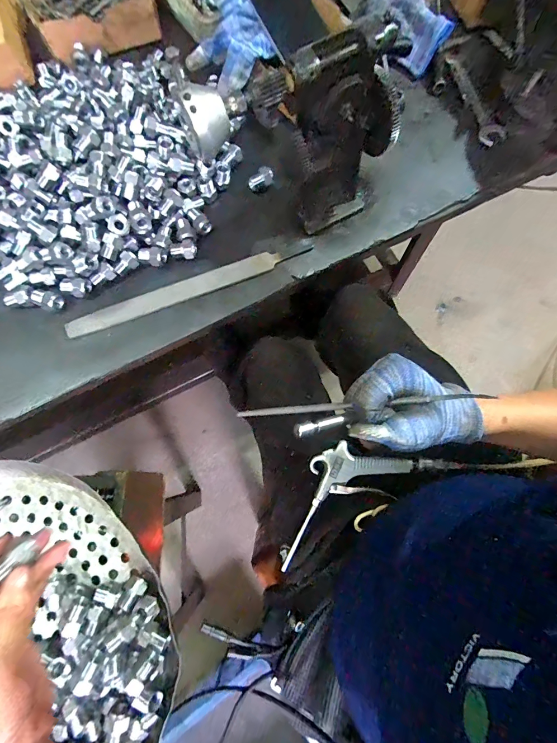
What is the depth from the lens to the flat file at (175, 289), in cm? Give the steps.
Edges: (66, 334), (312, 244)
Physical size across the line of sight ≈ 31.1 cm
Apparent size = √((312 - 66)² + (334 - 244)²) = 262 px
Focal length ≈ 350 px
Depth = focal length × physical size / apparent size = 350 × 31.1 / 262 = 41.5 cm
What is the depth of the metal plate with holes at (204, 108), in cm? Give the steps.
Edges: (174, 64), (210, 162)
Physical size across the line of sight ≈ 8.0 cm
Apparent size = √((210 - 174)² + (162 - 64)²) = 104 px
Depth = focal length × physical size / apparent size = 350 × 8.0 / 104 = 26.9 cm
